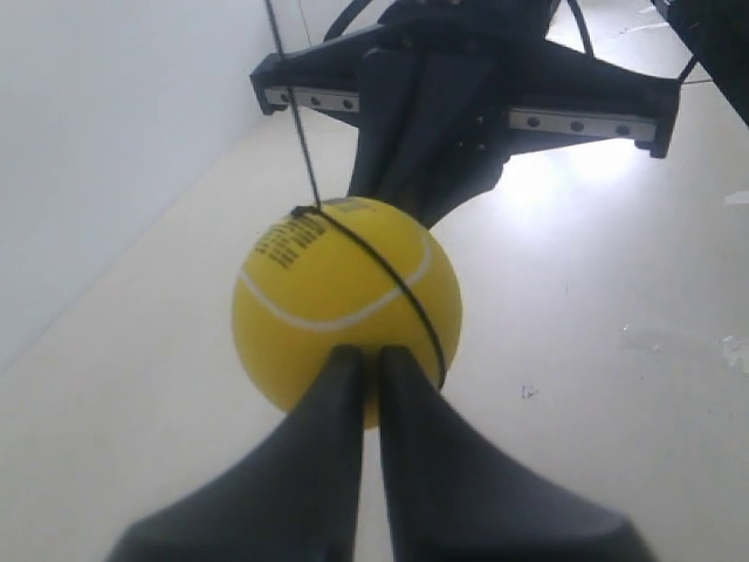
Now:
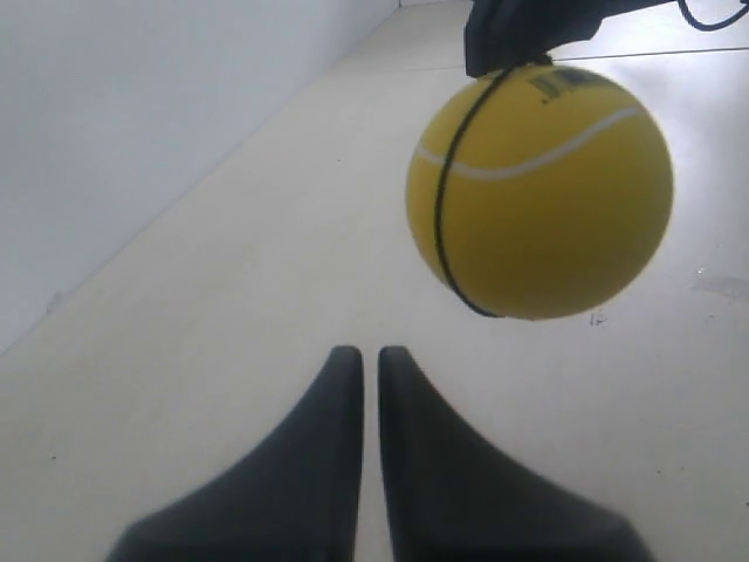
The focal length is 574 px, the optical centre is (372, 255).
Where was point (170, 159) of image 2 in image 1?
[73, 254]
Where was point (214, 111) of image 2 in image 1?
[122, 197]
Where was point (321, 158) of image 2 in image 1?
[240, 235]
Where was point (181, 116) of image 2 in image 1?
[84, 206]
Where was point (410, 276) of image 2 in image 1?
hidden
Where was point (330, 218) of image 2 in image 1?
hidden
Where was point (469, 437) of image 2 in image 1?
on the gripper
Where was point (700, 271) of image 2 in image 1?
[625, 327]
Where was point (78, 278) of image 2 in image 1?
out of view
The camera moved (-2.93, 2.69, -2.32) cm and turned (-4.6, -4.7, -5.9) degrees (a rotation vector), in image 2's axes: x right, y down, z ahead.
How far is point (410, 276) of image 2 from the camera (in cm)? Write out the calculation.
Match in image 1: hidden, so can't triangulate
Depth ≈ 47.5 cm
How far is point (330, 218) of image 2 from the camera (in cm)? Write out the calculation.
Match in image 1: hidden, so can't triangulate
Depth ≈ 57.3 cm
